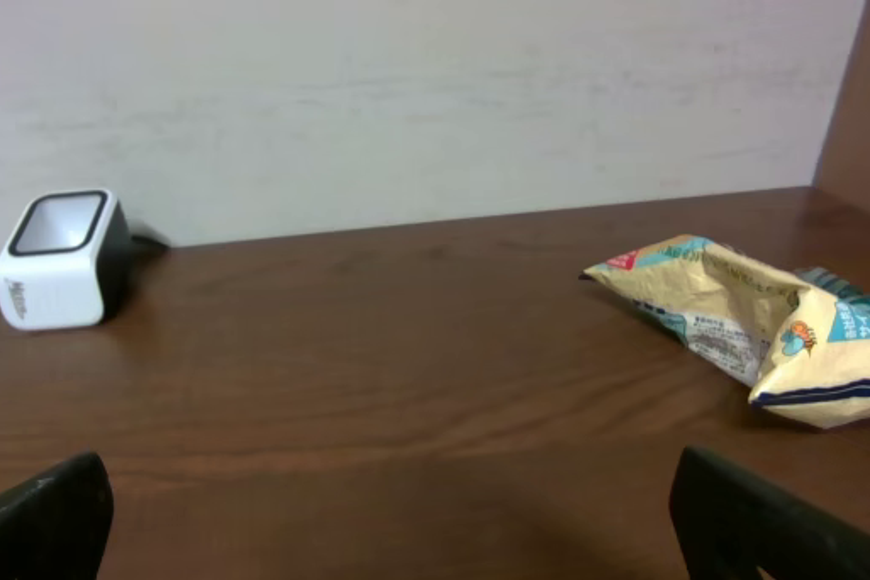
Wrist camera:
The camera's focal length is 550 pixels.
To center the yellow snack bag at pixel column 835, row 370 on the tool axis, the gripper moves 223 mm right and 71 mm down.
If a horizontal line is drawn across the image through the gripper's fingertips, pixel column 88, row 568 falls below it.
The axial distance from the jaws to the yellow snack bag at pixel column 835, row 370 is 161 mm.
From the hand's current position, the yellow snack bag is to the right.
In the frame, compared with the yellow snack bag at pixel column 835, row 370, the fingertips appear lower.
